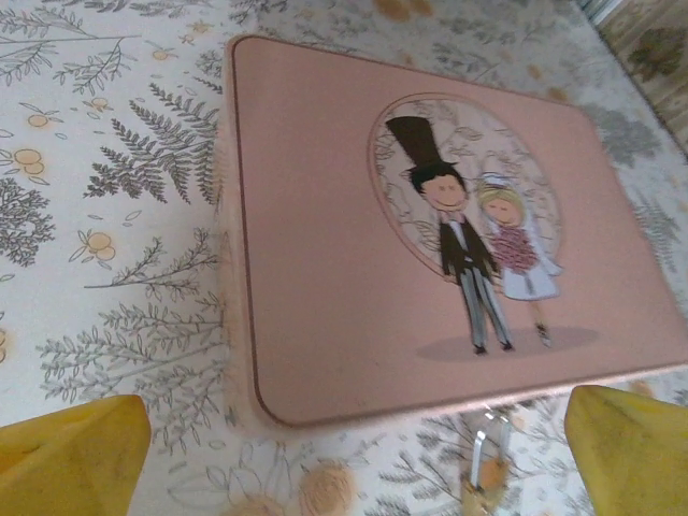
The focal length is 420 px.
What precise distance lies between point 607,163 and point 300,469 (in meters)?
0.26

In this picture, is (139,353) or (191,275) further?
(191,275)

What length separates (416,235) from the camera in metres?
0.18

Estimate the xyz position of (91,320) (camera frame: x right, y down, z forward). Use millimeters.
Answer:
(-123, 30, 199)

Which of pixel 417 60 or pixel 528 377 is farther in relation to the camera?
pixel 417 60

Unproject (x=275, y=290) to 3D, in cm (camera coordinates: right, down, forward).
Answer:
(-2.6, 1.1, 14.9)

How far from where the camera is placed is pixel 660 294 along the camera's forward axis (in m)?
0.23

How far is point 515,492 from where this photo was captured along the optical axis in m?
0.25

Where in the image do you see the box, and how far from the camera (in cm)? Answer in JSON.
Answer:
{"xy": [356, 248], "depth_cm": 16.9}

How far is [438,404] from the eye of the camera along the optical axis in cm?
15.6

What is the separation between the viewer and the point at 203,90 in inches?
10.95

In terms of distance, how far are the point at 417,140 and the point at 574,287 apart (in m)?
0.11

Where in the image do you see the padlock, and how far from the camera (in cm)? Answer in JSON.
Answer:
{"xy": [485, 473], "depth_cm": 22.1}

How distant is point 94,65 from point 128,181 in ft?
0.28

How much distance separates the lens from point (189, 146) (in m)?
0.26

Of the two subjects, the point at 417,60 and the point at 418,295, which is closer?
the point at 418,295

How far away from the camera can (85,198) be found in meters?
0.22

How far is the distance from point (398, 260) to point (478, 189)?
6.9cm

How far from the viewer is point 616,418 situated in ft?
0.25
